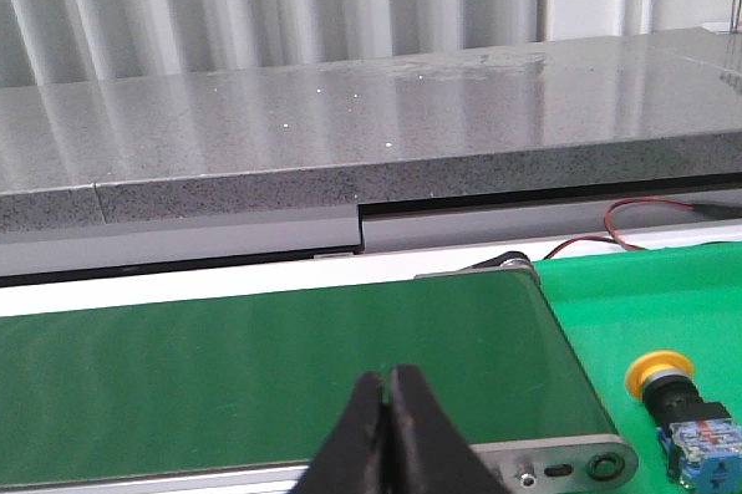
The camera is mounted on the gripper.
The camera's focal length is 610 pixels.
How far is it from the fingertips to the button @ <685, 424>? Reply in plain English.
My estimate: 20.9 centimeters.
